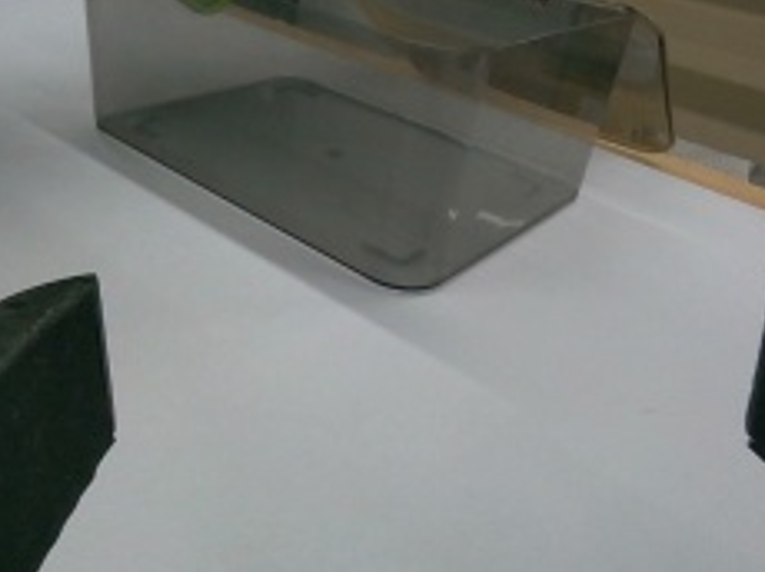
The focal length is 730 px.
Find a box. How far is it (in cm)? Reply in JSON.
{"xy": [370, 88], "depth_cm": 25.5}
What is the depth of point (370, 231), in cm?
27.9
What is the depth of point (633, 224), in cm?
36.8
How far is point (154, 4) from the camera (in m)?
0.318
